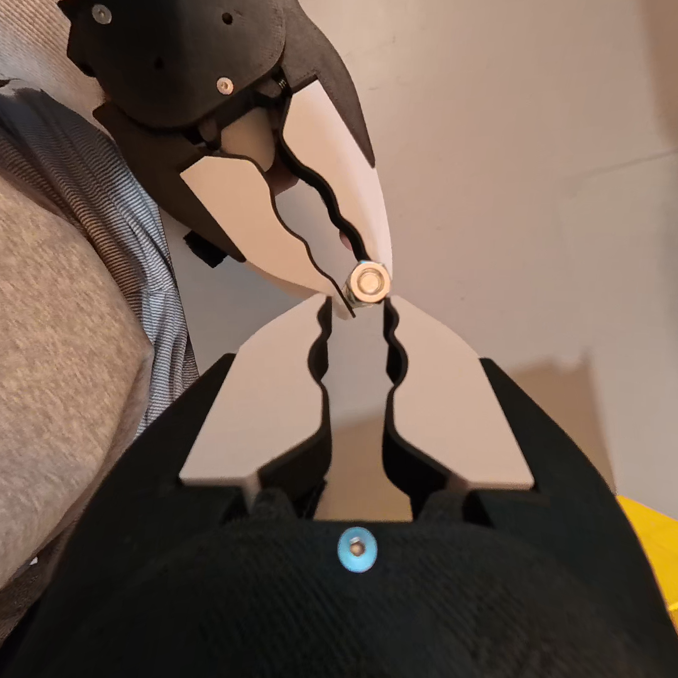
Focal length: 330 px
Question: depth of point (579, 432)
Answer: Estimated at 12.0 inches.

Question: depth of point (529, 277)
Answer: Estimated at 11.2 inches.

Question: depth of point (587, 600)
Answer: Estimated at 1.8 inches.

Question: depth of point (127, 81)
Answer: Estimated at 4.7 inches.

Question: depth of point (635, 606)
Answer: Estimated at 1.9 inches.

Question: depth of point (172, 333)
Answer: Estimated at 13.2 inches.

